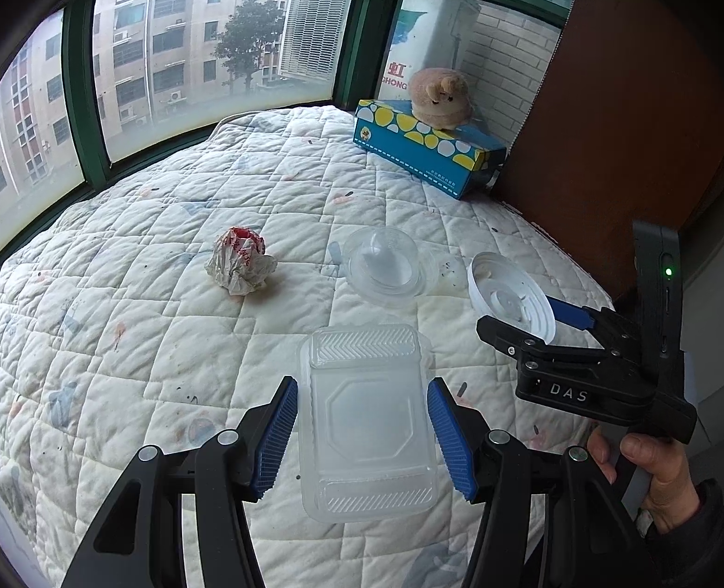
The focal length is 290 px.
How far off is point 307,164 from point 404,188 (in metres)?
0.15

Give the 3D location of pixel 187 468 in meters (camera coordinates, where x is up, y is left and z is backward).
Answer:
(-0.050, 0.051, -0.060)

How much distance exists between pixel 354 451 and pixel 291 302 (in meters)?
0.16

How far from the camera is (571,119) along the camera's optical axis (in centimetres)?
27.7

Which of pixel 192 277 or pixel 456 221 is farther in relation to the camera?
pixel 456 221

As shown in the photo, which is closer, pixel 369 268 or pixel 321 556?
pixel 321 556

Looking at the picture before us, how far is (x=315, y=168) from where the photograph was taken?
0.39 m

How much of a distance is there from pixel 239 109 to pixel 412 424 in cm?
65.5

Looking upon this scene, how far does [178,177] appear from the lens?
34.4 centimetres

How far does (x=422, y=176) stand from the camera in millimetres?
414

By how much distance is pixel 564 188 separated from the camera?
34.6 centimetres

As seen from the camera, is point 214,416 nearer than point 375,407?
No

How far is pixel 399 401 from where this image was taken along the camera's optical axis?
0.12m

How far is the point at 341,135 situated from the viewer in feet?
1.58

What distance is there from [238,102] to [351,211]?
42.2 cm

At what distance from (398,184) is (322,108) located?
351 mm

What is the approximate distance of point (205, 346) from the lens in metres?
0.20

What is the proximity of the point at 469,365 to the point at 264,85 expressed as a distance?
65.7cm

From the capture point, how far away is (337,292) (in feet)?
0.85

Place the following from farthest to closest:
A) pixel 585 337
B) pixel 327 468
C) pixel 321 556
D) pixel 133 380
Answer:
pixel 585 337 → pixel 133 380 → pixel 321 556 → pixel 327 468

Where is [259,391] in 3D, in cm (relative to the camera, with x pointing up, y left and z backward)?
(-7.1, 7.5, -19.1)

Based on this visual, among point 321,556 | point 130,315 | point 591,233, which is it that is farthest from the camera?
point 591,233

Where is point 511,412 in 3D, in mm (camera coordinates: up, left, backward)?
(-101, -130, -208)
